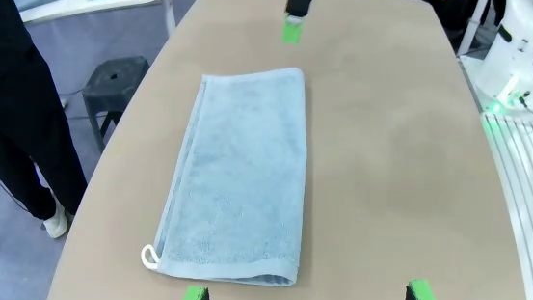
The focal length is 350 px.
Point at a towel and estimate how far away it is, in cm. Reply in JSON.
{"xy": [229, 228], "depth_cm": 40.6}
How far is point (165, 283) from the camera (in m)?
0.364
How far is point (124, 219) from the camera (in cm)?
40.3
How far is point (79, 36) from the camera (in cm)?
219.9
